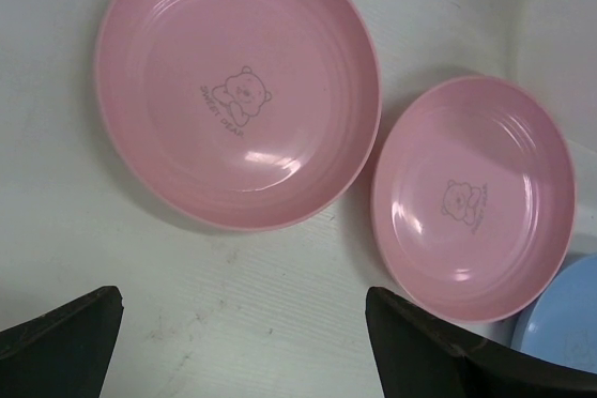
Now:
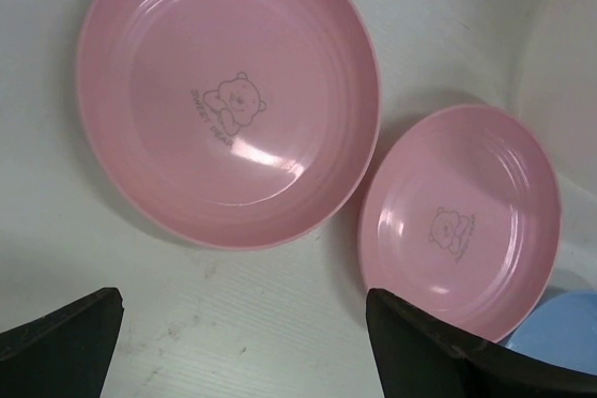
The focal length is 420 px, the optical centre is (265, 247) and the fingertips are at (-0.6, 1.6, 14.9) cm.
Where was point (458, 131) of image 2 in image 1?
[460, 103]
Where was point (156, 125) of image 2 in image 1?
[170, 122]
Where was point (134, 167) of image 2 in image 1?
[152, 161]
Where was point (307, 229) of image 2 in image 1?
[318, 209]
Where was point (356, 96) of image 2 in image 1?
[356, 80]
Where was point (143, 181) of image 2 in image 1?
[162, 173]
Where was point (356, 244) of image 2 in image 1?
[371, 221]
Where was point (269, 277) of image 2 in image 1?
[288, 258]
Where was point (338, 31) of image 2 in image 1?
[334, 22]
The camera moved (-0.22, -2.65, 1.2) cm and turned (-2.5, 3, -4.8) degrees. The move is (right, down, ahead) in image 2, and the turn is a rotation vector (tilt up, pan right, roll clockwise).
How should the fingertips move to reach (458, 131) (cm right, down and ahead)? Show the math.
Match in image 1: (460, 103)
Lens distortion: small
With the camera's turn undone = (460, 103) rotated by (2.5, -3, 4.8) degrees = (448, 102)
Shift in y = 102 − 131 = -29 px
Pixels from centre = 102 − 247 = -145 px
Depth = (focal length × move down − pixels from centre × move ahead) / shift = (420 × (-2.65) − (-145) × 1.2) / (-29) = (-1113 − (-174)) / (-29) = -939 / (-29) = 32.4 cm
Right of the camera ≈ 15.0 cm
Down from the camera ≈ -9.1 cm
From the fingertips = (right, down, depth) − fingertips = (15.0, -9.1, 32.4) − (-0.6, 1.6, 14.9) = (15.6, -10.7, 17.5) cm
Would the fingertips close on that exact spot? no
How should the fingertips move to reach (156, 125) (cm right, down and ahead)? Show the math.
Match in image 1: (170, 122)
Lens distortion: small
With the camera's turn undone = (170, 122) rotated by (2.5, -3, 4.8) degrees = (157, 91)
Shift in y = 91 − 125 = -34 px
Pixels from centre = 91 − 247 = -156 px
Depth = (focal length × move down − pixels from centre × move ahead) / shift = (420 × (-2.65) − (-156) × 1.2) / (-34) = (-1113 − (-187.2)) / (-34) = -925.8 / (-34) = 27.2 cm
Right of the camera = (x − centre x) × depth / focal length = (156 − 265) × 27.2 / 420 = -7.1 cm
Down from the camera = (y − centre y) × depth / focal length = (125 − 247) × 27.2 / 420 = -7.9 cm
From the fingertips = (right, down, depth) − fingertips = (-7.1, -7.9, 27.2) − (-0.6, 1.6, 14.9) = (-6.5, -9.5, 12.3) cm
Would the fingertips close on that exact spot? no
